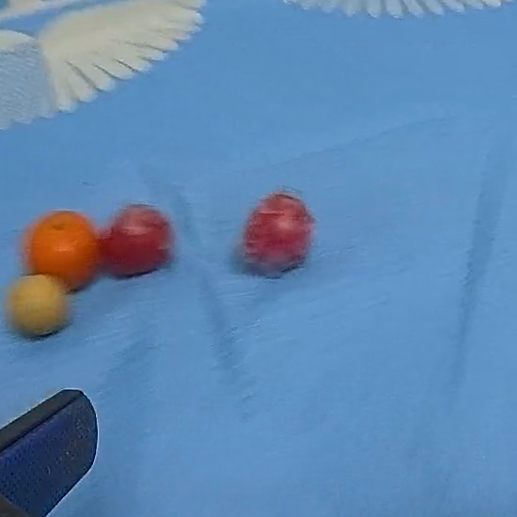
1. Direction check: does moving the plastic-wrapped orange fruit at pixel (61,243) to the red fruit at pixel (281,227) mean going left or right in the image?
right
2. Is the red fruit at pixel (281,227) narrow enough to fit between the fingers when they open to 1.3 cm?
no
